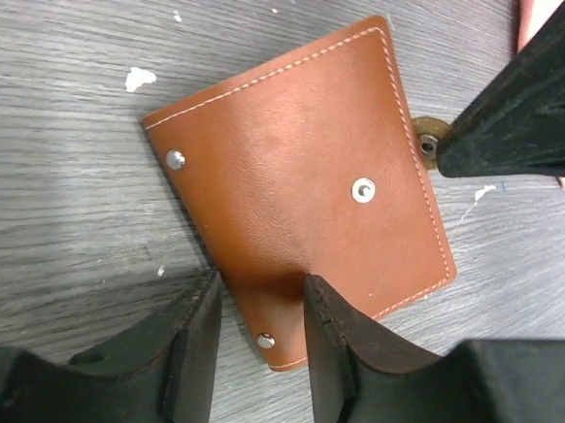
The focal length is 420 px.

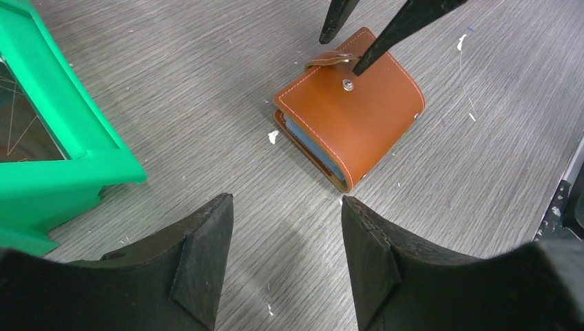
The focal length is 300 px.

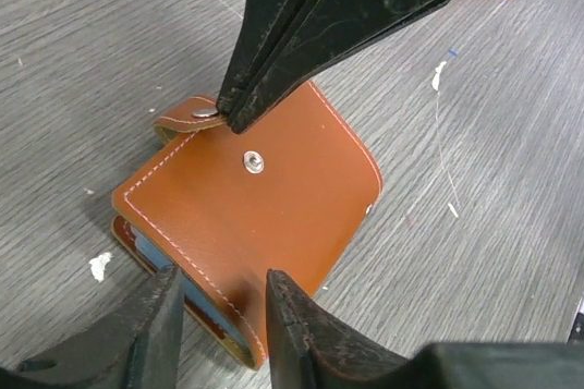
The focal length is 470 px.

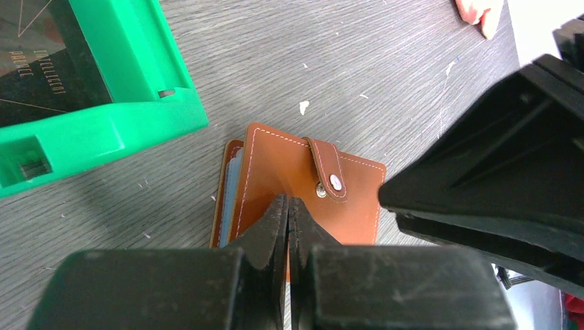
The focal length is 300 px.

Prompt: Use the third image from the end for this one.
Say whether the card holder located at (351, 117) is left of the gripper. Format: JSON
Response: {"answer": false}

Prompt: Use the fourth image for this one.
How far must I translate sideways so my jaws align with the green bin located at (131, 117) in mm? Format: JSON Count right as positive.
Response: {"right_mm": -31}

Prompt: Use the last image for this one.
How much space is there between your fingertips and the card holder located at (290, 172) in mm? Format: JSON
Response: {"answer_mm": 16}

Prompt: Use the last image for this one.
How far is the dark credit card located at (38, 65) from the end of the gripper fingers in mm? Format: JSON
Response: {"answer_mm": 109}

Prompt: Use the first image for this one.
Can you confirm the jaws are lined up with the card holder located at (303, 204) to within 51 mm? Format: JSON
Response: {"answer": true}

